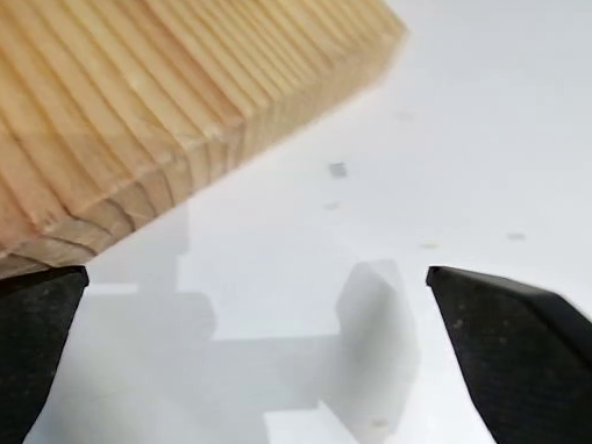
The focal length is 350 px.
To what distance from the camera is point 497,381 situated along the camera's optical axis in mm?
74

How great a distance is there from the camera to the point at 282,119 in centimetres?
12.8

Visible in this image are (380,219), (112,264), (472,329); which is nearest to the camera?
(472,329)

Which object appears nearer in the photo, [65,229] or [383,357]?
[65,229]

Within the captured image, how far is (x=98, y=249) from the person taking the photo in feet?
0.342

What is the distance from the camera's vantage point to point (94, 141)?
3.83 inches

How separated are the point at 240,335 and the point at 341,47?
10.6cm

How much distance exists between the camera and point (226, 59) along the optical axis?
120mm

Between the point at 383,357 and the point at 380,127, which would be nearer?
the point at 383,357

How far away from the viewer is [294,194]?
130 millimetres

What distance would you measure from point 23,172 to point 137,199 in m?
0.028

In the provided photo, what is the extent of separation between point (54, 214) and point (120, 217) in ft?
0.060

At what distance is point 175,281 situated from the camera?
0.109m

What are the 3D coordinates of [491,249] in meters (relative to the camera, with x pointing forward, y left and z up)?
(0.136, -0.071, -0.010)

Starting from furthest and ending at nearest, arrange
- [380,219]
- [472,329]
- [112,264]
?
[380,219]
[112,264]
[472,329]

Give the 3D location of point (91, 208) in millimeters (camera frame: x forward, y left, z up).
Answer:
(91, 54, 4)

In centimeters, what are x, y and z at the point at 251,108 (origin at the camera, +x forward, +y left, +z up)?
(11.5, 1.4, 3.6)

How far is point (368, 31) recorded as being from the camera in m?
0.139

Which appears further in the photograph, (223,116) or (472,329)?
(223,116)

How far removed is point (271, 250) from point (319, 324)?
0.030 m

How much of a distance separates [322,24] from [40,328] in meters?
0.130

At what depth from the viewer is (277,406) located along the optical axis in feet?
0.333

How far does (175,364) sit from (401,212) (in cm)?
9.5
